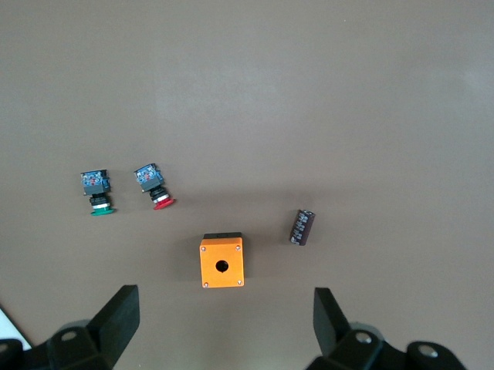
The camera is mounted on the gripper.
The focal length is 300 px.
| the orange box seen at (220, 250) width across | 0.071 metres |
